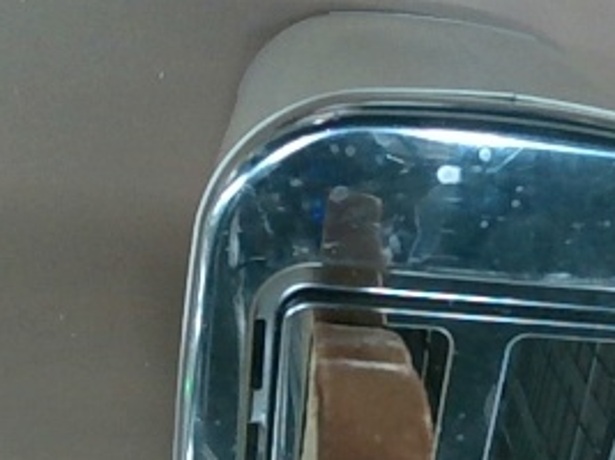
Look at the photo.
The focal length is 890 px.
Question: What distance is there between point (328,178) and the toaster at (468,185)? Round it.
Answer: about 3 centimeters

Question: Find the distance between the bread at (374,451) and the camera. Round it.
Answer: about 14 centimeters

Question: Could you estimate how far the toaster at (468,185) is from the camera? Round it.
Answer: about 21 centimeters

Question: I'd like the distance from the camera to point (97,235). Round it.
Answer: about 41 centimeters

Question: Could you estimate how far point (436,405) is from the camera? Round it.
Answer: about 24 centimeters

Question: I need to know if point (600,129) is closer than 29 centimeters to the camera. Yes or no?
Answer: yes

Question: Compare the depth of point (388,396) and point (328,178). Which is farther?
Answer: point (328,178)

Question: How far does the camera sit from point (312,422)? Round it.
Answer: about 17 centimeters

